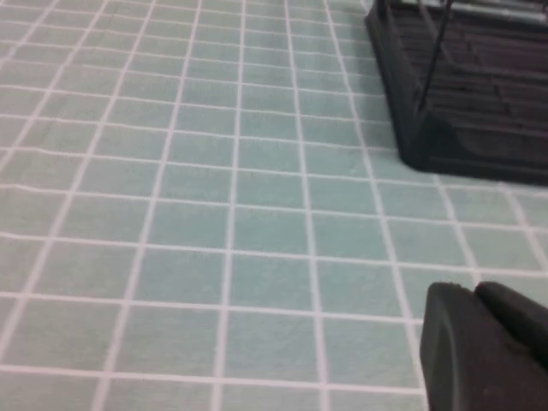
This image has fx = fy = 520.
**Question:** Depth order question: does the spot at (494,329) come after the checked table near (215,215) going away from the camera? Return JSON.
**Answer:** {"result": false}

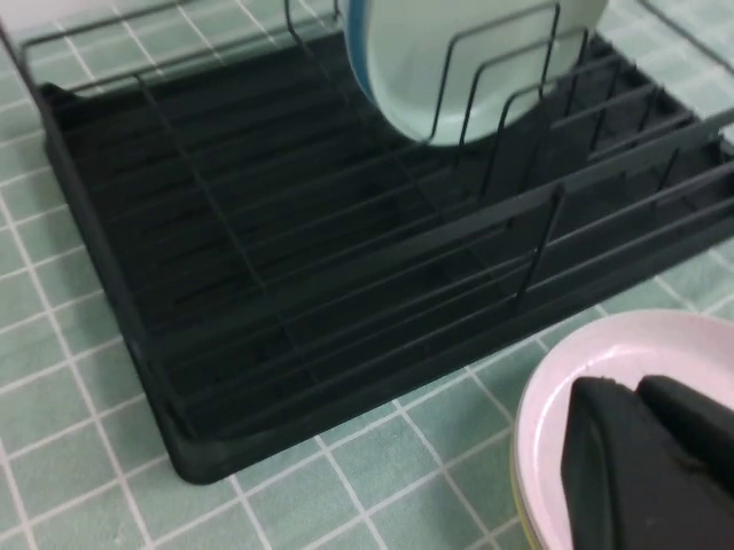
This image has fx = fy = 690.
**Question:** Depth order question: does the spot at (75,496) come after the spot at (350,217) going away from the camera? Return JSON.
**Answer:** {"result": false}

